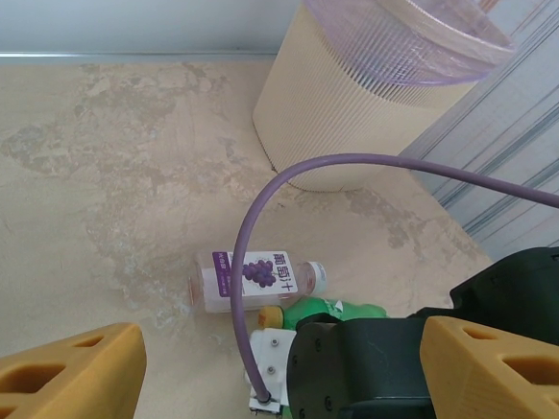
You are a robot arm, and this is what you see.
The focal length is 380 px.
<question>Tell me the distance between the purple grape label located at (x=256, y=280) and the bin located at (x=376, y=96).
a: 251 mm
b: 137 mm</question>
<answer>a: 251 mm</answer>
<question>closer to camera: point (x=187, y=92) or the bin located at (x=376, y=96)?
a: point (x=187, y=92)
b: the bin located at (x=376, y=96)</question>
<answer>b: the bin located at (x=376, y=96)</answer>
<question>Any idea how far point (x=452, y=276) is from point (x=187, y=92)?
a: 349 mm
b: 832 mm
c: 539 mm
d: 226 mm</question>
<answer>c: 539 mm</answer>
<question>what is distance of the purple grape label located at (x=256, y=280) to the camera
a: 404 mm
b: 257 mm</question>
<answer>a: 404 mm</answer>
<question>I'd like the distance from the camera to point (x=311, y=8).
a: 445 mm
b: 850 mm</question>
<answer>a: 445 mm</answer>
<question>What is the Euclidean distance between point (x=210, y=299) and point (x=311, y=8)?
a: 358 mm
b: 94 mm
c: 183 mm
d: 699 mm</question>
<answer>a: 358 mm</answer>
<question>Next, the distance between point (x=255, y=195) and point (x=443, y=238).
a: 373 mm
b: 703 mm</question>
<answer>a: 373 mm</answer>
